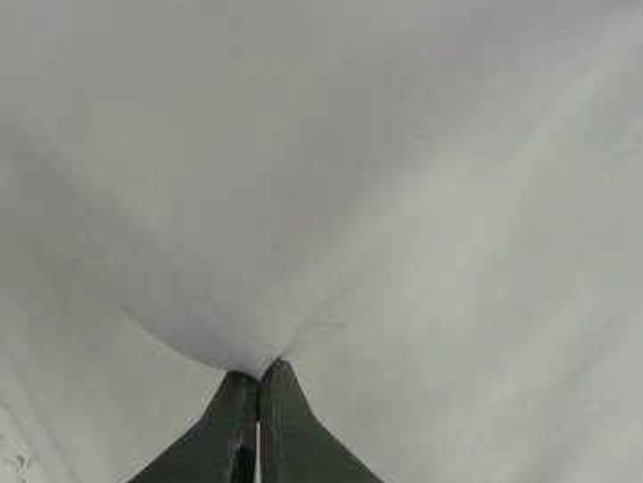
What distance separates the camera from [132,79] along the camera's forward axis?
0.589 feet

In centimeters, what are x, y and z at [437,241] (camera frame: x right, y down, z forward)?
(3.4, 0.0, 21.0)

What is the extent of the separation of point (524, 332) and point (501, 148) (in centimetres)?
5.9

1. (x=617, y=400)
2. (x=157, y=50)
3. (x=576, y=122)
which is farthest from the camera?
(x=617, y=400)

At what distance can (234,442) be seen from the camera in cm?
9.5

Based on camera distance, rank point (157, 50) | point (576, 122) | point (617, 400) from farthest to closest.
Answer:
1. point (617, 400)
2. point (576, 122)
3. point (157, 50)

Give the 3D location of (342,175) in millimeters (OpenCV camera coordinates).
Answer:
(6, -18, 197)

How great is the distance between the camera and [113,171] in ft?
0.60

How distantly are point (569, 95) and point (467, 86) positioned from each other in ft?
0.10

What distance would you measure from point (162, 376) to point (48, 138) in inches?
2.89

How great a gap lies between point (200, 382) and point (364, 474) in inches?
4.84

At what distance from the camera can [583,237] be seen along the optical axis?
0.22 meters

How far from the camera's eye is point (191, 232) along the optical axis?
0.627 ft

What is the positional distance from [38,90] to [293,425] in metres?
0.12

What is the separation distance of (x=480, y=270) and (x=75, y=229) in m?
0.12

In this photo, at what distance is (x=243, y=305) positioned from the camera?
199 mm

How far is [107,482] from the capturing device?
201 mm

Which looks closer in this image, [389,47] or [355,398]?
[389,47]

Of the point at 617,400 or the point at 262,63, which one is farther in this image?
the point at 617,400

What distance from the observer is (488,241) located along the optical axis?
0.21 metres

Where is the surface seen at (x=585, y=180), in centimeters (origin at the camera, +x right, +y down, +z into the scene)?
(7.9, -1.8, 21.8)

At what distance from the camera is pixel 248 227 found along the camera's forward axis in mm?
194
